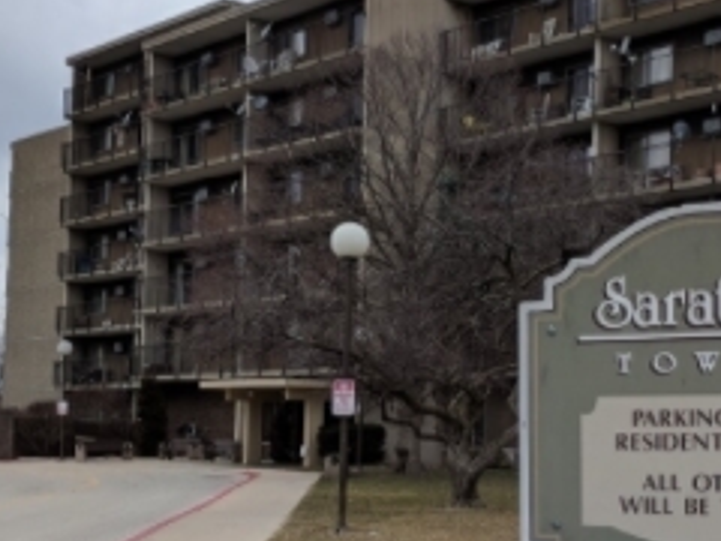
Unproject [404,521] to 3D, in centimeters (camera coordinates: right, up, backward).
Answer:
(62, -352, -2103)

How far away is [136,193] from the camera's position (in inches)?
2461

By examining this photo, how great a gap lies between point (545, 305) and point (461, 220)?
70.6 ft

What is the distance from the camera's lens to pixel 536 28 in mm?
45190

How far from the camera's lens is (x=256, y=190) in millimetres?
44615

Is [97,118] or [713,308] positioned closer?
[713,308]

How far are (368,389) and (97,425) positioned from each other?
98.6ft

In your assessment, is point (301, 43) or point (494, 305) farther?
point (301, 43)

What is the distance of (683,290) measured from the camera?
460 centimetres

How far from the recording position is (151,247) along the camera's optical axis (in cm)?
5919

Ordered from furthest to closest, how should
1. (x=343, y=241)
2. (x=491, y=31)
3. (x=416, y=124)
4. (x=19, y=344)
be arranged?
(x=19, y=344), (x=491, y=31), (x=416, y=124), (x=343, y=241)

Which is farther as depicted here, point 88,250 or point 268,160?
point 88,250

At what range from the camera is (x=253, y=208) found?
38.0m

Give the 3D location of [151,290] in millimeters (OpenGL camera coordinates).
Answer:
(-8124, -753, -58741)

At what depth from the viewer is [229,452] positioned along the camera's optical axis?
2075 inches

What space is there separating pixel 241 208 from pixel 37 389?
30.4 metres

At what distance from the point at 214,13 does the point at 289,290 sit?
32.3 m

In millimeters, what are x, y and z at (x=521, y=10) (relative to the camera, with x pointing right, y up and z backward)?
(4951, 8001, -45639)

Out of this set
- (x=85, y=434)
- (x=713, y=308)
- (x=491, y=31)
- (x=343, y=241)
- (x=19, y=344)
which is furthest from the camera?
(x=19, y=344)

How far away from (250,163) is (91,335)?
15.9m

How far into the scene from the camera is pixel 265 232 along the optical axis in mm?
35489

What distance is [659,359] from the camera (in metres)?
4.59
